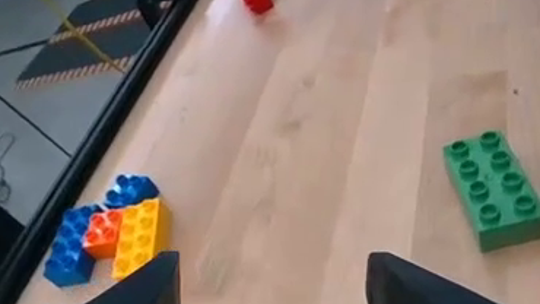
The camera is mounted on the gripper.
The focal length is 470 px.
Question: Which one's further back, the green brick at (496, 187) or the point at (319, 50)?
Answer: The point at (319, 50).

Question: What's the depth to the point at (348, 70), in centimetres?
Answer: 40.1 centimetres.

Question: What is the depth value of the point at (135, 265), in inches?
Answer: 12.2 inches.

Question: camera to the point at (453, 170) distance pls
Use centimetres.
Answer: 27.1 centimetres.

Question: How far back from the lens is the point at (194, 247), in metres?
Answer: 0.328 metres.

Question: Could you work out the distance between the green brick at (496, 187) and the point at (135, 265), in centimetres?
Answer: 22.4 centimetres.

